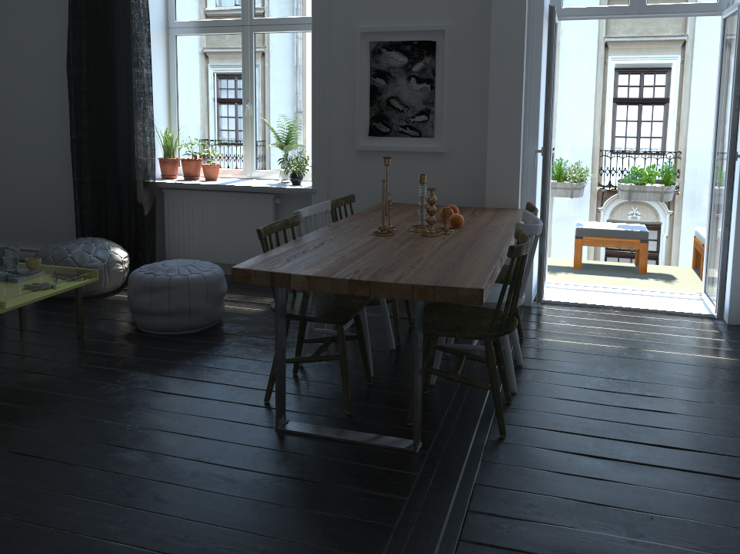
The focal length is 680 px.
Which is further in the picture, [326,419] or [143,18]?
[143,18]

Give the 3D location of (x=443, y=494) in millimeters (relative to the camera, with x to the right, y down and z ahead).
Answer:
(259, 762, 2501)

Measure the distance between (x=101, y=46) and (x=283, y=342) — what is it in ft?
12.0

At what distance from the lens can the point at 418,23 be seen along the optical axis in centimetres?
464

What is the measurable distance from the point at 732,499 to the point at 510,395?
3.28ft

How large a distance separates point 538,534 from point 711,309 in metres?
2.95

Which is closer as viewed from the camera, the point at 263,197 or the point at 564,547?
the point at 564,547

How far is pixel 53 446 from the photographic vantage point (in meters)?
2.80

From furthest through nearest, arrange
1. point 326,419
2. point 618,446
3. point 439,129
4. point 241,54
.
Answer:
point 241,54, point 439,129, point 326,419, point 618,446

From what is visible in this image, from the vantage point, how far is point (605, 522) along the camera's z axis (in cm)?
236

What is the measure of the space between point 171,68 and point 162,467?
4.16m

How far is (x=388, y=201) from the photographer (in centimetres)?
365

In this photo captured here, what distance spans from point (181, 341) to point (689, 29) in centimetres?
1087

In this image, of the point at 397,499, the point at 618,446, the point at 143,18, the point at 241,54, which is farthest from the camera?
the point at 241,54

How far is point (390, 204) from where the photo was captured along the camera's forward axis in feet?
12.0

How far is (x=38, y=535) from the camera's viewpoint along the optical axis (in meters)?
2.25

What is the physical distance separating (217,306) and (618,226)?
3635mm

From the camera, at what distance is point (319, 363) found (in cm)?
374

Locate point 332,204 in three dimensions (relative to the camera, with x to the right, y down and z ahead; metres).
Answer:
(-0.22, -0.44, 4.02)

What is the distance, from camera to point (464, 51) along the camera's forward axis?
4.60 m

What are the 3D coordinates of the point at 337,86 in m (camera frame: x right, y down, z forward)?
(-0.24, -1.42, 4.92)

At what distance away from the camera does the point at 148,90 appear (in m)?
5.24

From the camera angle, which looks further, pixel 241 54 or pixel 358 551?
pixel 241 54
